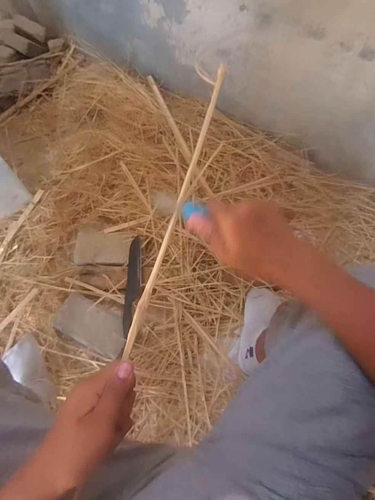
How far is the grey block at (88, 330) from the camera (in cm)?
79.1
